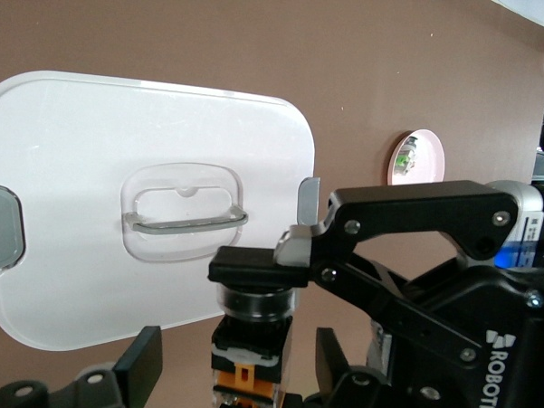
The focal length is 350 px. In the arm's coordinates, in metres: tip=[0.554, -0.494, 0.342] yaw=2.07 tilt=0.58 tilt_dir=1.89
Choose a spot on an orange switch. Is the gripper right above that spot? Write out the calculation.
Orange switch: at (248, 357)
Spot straight below the gripper: (237, 353)
Offset right in the image ≈ -0.013 m (measured in the arm's xy plane; from this camera angle, the point appears right of the landing spot)
Offset up in the image ≈ 0.018 m
Image right, in the arm's axes = (cos(yaw), sin(yaw)) = (cos(2.07), sin(2.07)) = (-0.479, 0.878)
Image up, in the arm's axes = (-sin(yaw), cos(yaw)) = (-0.878, -0.479)
Move = offset right × image right + offset up × image up = -0.013 × (-0.479, 0.878) + 0.018 × (-0.878, -0.479) = (-0.010, -0.020) m
New position = tip + move = (0.554, -0.494) + (-0.010, -0.020) = (0.544, -0.514) m
Distance to move = √((-0.010)² + (-0.020)²) = 0.022 m
Lined up (within 0.02 m)? 0.022 ≥ 0.02, so no
